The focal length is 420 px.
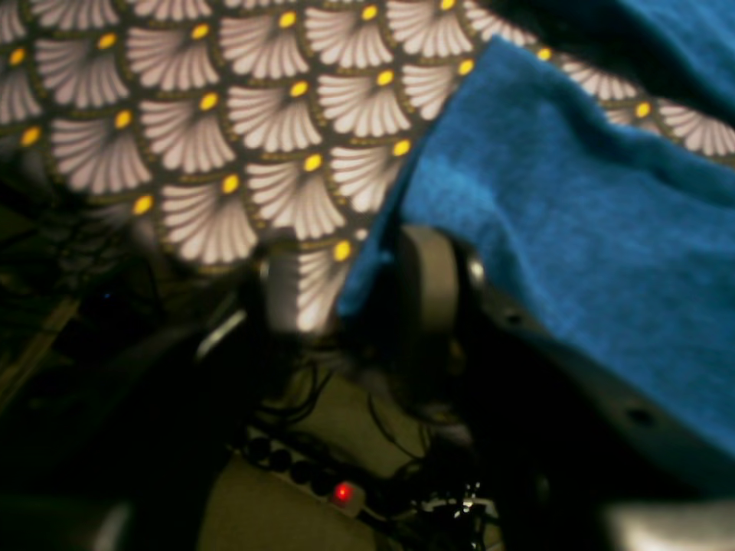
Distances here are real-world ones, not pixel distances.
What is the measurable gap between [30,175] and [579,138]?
17.0 cm

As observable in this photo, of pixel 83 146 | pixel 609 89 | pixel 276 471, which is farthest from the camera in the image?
pixel 276 471

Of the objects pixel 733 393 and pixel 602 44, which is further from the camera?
pixel 602 44

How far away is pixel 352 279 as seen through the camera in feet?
0.39

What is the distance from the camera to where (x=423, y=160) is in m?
0.13

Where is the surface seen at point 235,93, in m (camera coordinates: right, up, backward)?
(-0.043, 0.059, -0.134)

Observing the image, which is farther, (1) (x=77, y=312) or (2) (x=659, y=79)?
(1) (x=77, y=312)

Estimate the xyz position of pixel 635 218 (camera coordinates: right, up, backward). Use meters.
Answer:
(0.085, 0.018, -0.135)

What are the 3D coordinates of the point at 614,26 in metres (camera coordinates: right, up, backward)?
(0.086, 0.087, -0.148)

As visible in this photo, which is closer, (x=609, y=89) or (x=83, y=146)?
(x=83, y=146)

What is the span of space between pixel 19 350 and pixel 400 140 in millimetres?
910

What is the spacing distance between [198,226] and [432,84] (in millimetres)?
91

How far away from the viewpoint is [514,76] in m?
0.13

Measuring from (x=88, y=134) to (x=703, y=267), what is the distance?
0.634 feet

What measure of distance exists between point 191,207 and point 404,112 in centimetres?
7.5

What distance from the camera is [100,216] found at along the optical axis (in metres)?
0.12

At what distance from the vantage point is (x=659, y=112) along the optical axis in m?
0.15

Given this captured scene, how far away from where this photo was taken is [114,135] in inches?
4.91

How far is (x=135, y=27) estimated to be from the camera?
5.31 inches

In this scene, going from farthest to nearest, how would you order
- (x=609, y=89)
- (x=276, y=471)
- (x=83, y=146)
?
(x=276, y=471), (x=609, y=89), (x=83, y=146)

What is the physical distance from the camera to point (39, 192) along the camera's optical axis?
12.1 cm

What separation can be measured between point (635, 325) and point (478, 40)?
110 mm

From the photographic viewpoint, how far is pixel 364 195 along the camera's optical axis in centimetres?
13.0
